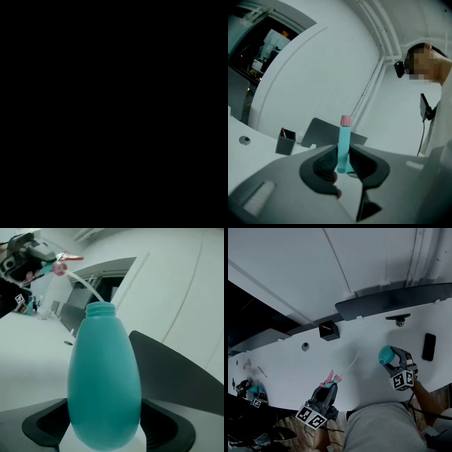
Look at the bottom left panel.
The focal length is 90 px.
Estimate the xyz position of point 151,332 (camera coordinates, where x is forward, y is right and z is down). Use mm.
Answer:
(571, 261, -50)

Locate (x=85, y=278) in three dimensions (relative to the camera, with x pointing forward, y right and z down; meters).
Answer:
(1.568, -0.497, -1.214)

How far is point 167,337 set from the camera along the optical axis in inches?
20.14

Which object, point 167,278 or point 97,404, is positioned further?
point 167,278

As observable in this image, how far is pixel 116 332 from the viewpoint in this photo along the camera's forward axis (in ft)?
0.282

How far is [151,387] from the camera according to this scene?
0.904ft

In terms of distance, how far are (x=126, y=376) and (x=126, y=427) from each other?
55mm

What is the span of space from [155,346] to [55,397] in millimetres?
346

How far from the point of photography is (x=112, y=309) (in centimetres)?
9.8

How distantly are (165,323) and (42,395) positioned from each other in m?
0.675

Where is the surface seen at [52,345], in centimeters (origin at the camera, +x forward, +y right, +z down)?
(41.2, -31.4, 2.2)

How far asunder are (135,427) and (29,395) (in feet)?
0.746

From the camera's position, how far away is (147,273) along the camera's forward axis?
0.669m

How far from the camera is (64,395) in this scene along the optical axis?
191 millimetres

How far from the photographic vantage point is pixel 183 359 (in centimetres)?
23.9

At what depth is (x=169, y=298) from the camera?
1.782 feet

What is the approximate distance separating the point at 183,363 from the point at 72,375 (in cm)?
30.9

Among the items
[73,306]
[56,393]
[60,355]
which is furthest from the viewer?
[73,306]

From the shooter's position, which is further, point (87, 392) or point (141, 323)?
point (141, 323)

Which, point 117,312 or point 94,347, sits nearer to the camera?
point 94,347

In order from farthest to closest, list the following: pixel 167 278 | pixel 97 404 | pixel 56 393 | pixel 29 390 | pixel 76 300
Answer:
pixel 76 300
pixel 167 278
pixel 56 393
pixel 29 390
pixel 97 404

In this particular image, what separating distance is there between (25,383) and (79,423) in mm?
205

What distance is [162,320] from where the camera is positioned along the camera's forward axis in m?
0.546
